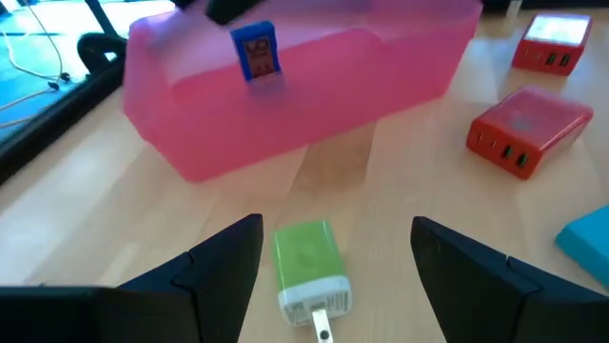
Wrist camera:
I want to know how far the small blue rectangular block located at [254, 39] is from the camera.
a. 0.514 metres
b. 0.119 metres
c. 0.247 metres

c.

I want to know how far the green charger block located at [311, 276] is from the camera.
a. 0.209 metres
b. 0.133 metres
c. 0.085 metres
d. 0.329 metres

b.

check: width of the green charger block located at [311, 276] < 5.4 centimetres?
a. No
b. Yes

b.

